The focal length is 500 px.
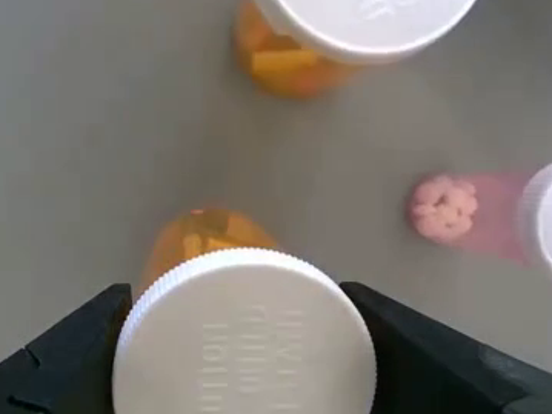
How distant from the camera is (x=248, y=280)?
0.075 m

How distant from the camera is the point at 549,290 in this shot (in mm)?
183

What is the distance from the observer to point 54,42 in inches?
5.95

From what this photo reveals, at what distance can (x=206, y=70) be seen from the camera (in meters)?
0.160

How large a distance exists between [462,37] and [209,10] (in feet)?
0.272

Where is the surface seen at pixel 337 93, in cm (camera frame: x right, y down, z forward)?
(1.9, -3.6, 16.8)

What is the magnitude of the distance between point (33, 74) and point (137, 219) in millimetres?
56

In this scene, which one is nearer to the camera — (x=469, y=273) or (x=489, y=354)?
(x=489, y=354)

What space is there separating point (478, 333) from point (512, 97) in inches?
3.11

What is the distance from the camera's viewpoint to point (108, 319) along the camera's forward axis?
3.24 inches

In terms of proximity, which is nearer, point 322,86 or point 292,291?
point 292,291

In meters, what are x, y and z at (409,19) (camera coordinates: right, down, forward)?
(0.023, -0.033, 0.095)

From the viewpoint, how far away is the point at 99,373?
0.075m

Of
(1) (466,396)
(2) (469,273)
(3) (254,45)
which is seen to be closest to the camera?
(1) (466,396)

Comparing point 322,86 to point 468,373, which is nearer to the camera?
point 468,373

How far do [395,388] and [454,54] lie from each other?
12.6 centimetres

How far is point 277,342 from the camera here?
0.255 ft

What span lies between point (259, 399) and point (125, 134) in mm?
103

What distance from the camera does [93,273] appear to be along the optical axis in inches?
6.05

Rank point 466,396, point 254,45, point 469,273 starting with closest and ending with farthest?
point 466,396 → point 254,45 → point 469,273

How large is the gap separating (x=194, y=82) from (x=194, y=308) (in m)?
0.102

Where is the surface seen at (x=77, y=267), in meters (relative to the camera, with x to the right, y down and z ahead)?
(-0.063, 0.019, 0.153)

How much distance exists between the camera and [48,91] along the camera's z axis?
0.494 feet
